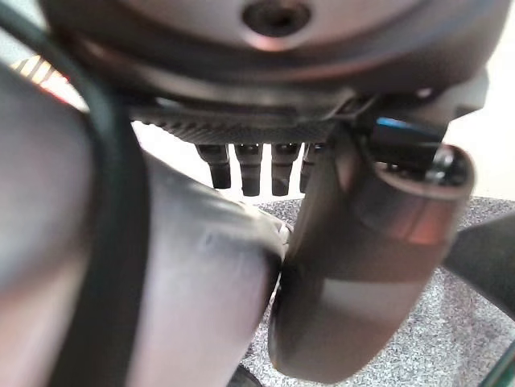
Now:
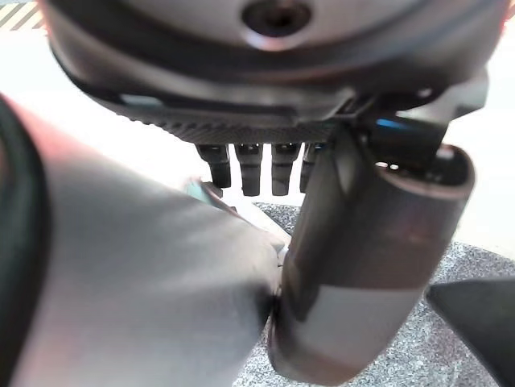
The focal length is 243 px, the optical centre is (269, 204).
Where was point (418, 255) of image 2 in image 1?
on the gripper
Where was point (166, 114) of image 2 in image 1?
on the gripper
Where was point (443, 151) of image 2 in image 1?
on the gripper
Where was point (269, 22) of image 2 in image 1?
on the gripper
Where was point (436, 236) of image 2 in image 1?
on the gripper
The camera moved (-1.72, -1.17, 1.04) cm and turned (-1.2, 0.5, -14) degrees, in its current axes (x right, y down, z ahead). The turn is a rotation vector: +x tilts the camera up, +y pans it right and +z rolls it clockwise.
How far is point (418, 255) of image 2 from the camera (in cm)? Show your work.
In image 1: it moves with the camera, so can't triangulate
Depth ≈ 6.6 cm
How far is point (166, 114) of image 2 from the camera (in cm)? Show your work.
In image 1: it moves with the camera, so can't triangulate
Depth ≈ 5.9 cm
